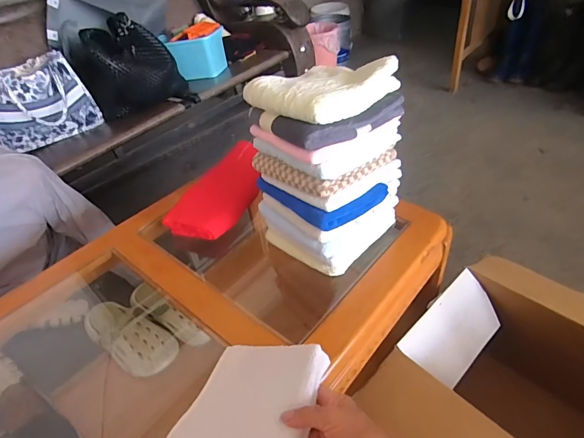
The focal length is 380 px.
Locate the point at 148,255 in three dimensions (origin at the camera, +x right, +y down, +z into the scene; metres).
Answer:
(-0.283, 0.073, 0.758)

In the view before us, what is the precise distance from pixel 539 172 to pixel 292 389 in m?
1.44

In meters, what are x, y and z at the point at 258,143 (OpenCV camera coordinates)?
(-0.057, -0.127, 0.647)

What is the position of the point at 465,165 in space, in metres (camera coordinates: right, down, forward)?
(0.703, -0.218, 1.549)

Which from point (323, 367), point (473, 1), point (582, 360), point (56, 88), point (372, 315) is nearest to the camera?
point (323, 367)

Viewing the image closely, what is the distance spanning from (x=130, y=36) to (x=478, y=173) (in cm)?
139.3

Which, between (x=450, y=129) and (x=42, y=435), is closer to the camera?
(x=42, y=435)

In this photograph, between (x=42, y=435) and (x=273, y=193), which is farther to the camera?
(x=42, y=435)

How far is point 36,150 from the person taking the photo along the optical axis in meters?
1.28

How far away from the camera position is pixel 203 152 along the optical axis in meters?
1.60

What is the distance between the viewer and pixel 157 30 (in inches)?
61.42

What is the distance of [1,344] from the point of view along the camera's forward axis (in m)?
0.99

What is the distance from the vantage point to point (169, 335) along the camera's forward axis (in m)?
0.91

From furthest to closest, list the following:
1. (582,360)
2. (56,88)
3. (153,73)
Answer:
(153,73) → (56,88) → (582,360)

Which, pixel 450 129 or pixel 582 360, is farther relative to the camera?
pixel 450 129

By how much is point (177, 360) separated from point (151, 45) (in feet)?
3.58

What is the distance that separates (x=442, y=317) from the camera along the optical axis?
75.4 centimetres

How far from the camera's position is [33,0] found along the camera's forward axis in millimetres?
1418

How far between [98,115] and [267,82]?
103.3 cm

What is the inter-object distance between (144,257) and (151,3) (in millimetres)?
1236

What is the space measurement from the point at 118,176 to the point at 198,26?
703mm

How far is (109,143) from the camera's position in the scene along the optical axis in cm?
119.4

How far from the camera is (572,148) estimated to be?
1.47m
